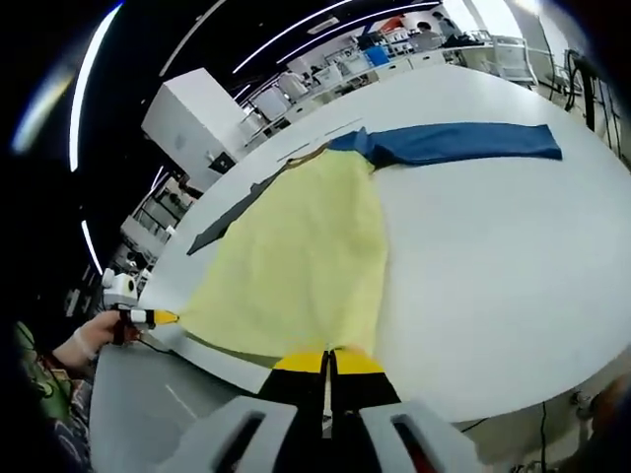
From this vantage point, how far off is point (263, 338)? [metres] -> 0.189 metres
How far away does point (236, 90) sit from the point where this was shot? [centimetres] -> 429.9 centimetres
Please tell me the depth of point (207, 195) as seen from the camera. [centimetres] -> 119.3 centimetres
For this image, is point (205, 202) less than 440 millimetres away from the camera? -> no
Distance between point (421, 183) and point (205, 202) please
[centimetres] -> 120.2 centimetres
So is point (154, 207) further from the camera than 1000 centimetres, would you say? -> no
